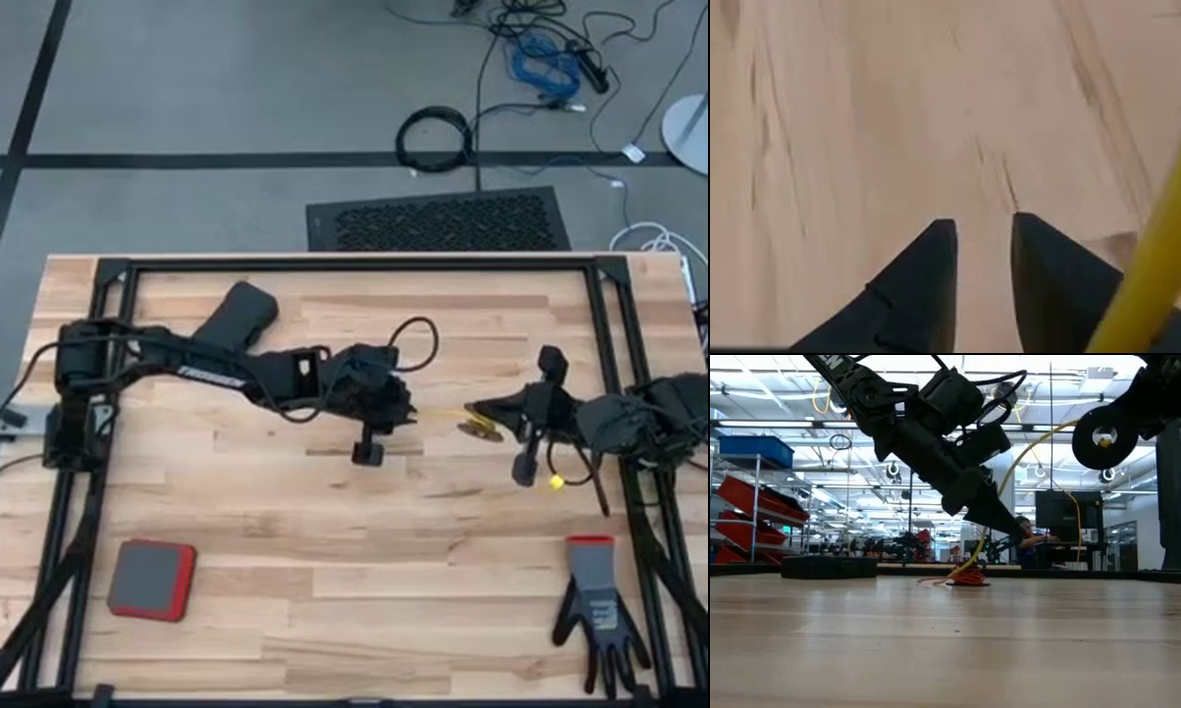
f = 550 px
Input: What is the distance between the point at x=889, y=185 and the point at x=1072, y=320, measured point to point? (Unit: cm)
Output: 13.5
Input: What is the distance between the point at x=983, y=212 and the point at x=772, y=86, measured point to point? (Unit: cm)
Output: 11.2
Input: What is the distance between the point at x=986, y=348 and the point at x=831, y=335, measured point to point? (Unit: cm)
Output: 11.7
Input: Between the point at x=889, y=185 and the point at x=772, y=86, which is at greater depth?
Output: point at x=772, y=86
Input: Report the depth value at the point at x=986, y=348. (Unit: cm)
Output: 17.0
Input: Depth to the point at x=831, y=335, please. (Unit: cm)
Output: 6.1
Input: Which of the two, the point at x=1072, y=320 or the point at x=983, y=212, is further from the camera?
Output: point at x=983, y=212
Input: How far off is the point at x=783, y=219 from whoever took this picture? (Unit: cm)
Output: 20.5
